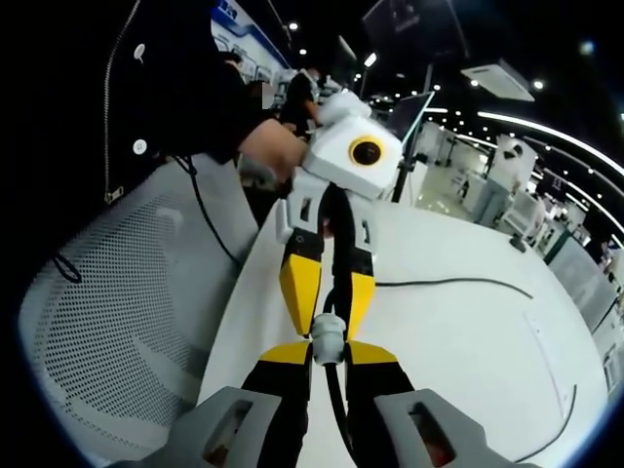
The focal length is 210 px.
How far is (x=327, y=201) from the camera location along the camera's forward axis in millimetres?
185

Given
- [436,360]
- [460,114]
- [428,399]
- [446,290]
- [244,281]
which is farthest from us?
[460,114]

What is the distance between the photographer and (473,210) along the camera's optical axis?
2.971 meters

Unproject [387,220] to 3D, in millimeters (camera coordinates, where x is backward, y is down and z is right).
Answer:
(-512, -53, 175)

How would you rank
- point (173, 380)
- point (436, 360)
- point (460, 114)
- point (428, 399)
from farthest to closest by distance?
point (460, 114) → point (436, 360) → point (173, 380) → point (428, 399)

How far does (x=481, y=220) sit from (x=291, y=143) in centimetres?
373.6

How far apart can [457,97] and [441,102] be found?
55.7 cm

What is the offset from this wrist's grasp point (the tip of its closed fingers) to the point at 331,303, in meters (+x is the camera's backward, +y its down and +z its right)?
(-0.022, -0.016, 0.004)

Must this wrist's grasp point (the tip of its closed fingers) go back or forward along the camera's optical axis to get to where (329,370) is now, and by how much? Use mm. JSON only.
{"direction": "back", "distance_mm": 26}

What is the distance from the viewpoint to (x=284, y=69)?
343.4cm

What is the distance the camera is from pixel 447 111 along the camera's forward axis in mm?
3849

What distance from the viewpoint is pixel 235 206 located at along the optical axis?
32.4 centimetres

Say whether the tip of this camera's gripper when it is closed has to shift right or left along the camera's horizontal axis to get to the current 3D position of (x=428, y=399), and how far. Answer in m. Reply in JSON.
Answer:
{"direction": "right", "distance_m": 0.032}

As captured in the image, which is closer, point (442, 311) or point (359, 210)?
point (359, 210)

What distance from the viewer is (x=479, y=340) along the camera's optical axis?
0.224 m

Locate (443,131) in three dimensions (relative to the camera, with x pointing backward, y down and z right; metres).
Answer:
(-4.260, -2.981, 3.324)

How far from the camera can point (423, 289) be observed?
31.5 cm

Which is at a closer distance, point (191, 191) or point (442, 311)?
point (191, 191)

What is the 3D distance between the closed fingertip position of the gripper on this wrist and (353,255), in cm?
6.2

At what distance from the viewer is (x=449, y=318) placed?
26.3 cm

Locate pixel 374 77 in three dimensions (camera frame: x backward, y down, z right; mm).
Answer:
(-3761, -4039, 1352)

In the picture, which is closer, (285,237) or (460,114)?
(285,237)

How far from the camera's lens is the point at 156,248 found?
0.536 feet

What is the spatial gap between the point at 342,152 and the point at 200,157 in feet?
0.708

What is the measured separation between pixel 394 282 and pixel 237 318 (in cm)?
24.3

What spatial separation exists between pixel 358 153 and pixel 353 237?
0.068m
